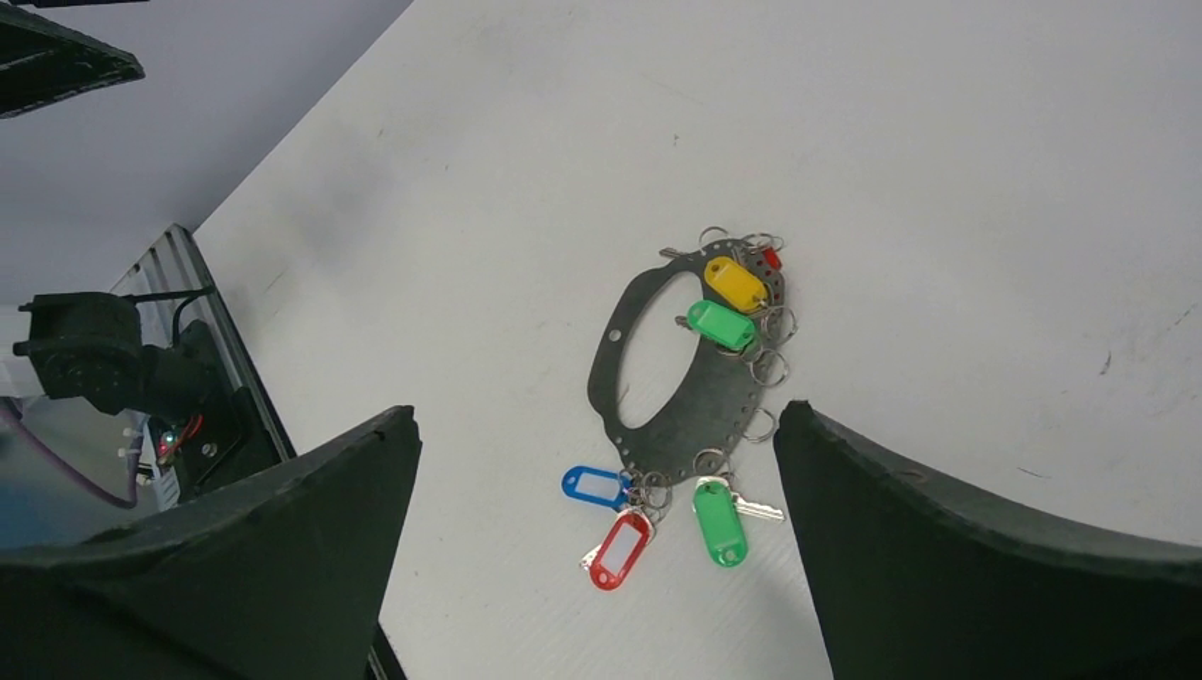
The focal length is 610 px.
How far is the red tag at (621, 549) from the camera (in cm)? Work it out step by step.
True size ≈ 5.1 cm
Edge pixels: (600, 587), (642, 513)
Apparent size = √((642 − 600)² + (587 − 513)²) = 85 px
Distance from the camera = focal length × true size ÷ apparent size = 610 × 5.1 ÷ 85 = 36.6 cm
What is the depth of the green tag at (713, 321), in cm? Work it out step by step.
True size ≈ 4.7 cm
Edge pixels: (689, 309), (751, 340)
Apparent size = √((751 − 689)² + (340 − 309)²) = 69 px
Distance from the camera = focal length × true size ÷ apparent size = 610 × 4.7 ÷ 69 = 41.6 cm
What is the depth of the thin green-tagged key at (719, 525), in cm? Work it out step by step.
True size ≈ 5.1 cm
Edge pixels: (705, 478), (732, 566)
Apparent size = √((732 − 705)² + (566 − 478)²) = 92 px
Distance from the camera = focal length × true size ÷ apparent size = 610 × 5.1 ÷ 92 = 33.8 cm
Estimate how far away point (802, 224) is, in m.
0.41
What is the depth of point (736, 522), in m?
0.35
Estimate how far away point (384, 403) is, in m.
0.51
